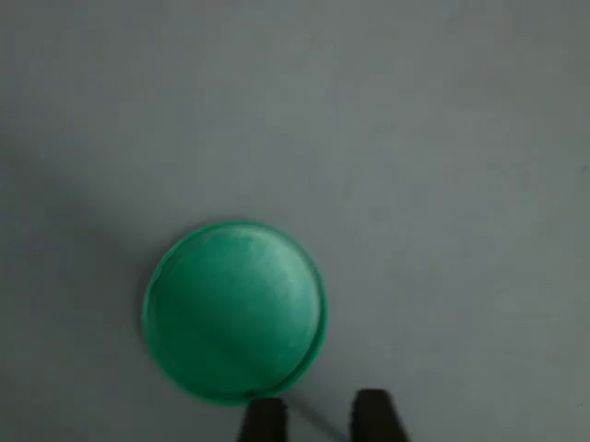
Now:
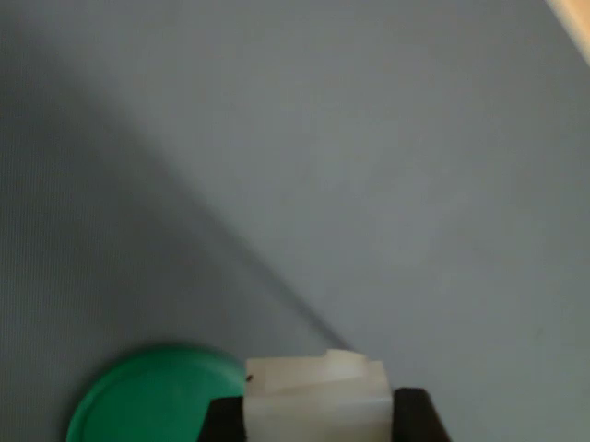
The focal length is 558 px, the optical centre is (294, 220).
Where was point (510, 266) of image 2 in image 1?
[538, 106]
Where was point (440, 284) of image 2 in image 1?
[469, 135]
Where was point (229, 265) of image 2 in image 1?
[264, 143]
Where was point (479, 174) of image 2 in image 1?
[483, 22]
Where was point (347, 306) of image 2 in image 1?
[380, 168]
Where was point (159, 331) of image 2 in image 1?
[214, 207]
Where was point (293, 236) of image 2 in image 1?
[317, 108]
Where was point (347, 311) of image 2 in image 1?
[381, 173]
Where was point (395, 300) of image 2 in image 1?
[427, 156]
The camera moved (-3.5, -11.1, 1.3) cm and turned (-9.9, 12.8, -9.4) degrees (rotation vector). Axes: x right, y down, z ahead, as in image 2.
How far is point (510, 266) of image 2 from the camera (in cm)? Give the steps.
In image 1: (538, 106)
Lens distortion: small
Corrected for the turn = (538, 106) rotated by (9.9, -12.8, 9.4) degrees = (430, 45)
Shift in y = 45 - 266 = -221 px
Pixels from centre = 45 - 220 = -175 px
Depth = (focal length * move down - pixels from centre * move ahead) / shift = (558 * (-11.1) - (-175) * 1.3) / (-221) = (-6193.8 - (-227.5)) / (-221) = -5966.3 / (-221) = 27.0 cm
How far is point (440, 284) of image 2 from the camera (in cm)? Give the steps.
In image 1: (469, 135)
Lens distortion: small
Corrected for the turn = (469, 135) rotated by (9.9, -12.8, 9.4) degrees = (362, 59)
Shift in y = 59 - 284 = -225 px
Pixels from centre = 59 - 220 = -161 px
Depth = (focal length * move down - pixels from centre * move ahead) / shift = (558 * (-11.1) - (-161) * 1.3) / (-225) = (-6193.8 - (-209.3)) / (-225) = -5984.5 / (-225) = 26.6 cm
